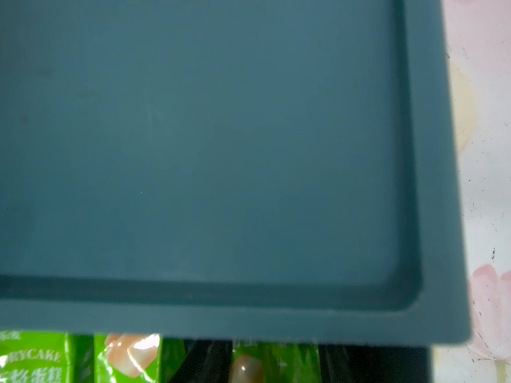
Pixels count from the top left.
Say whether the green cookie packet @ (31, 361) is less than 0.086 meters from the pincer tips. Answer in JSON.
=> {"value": false}
